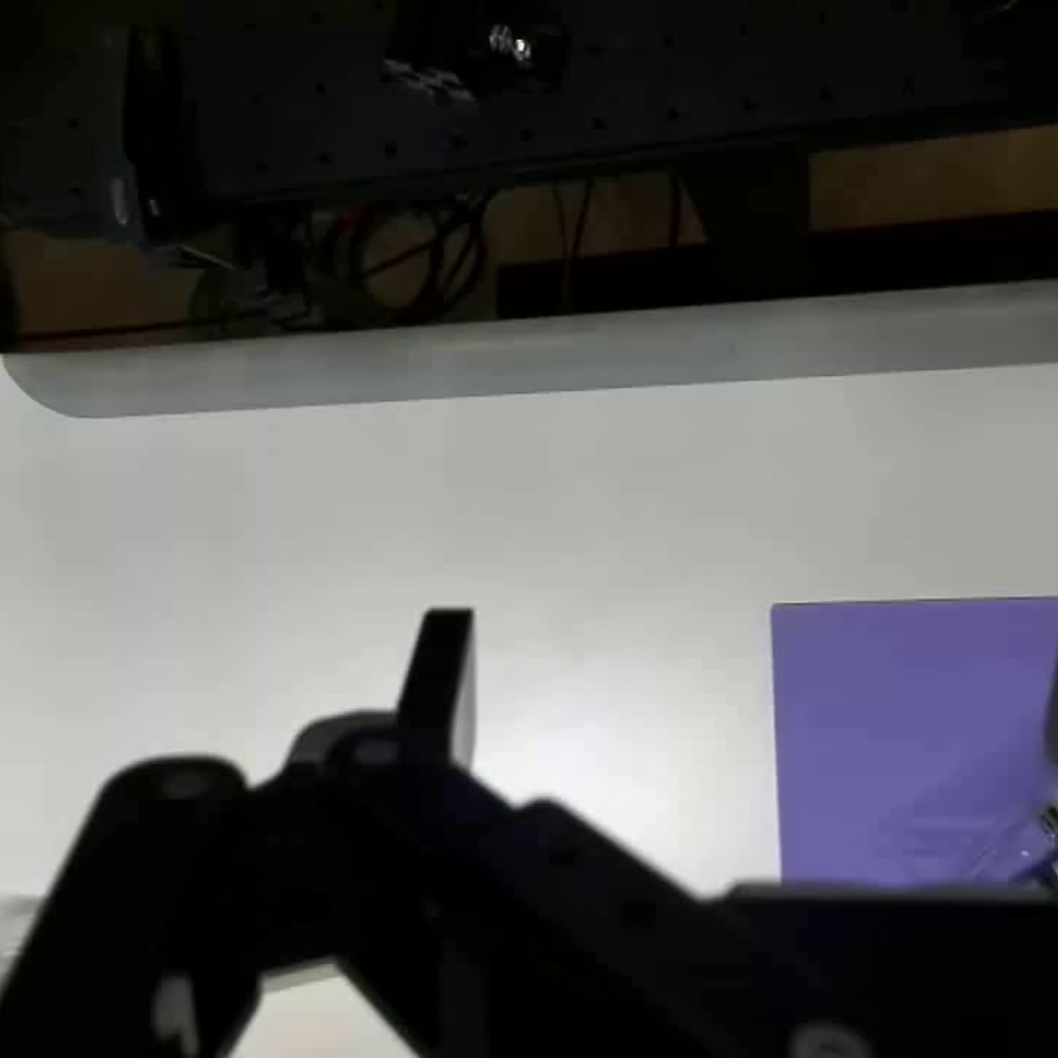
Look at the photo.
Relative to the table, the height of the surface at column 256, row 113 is 4.9 centimeters.
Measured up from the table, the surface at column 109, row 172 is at 6.7 centimeters.
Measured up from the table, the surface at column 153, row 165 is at 5.6 centimeters.
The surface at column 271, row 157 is 4.8 centimeters above the table.
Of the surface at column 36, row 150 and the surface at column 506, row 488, the surface at column 36, row 150 is higher.
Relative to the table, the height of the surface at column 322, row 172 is 4.9 centimeters.
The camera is 47.2 centimeters above the table.
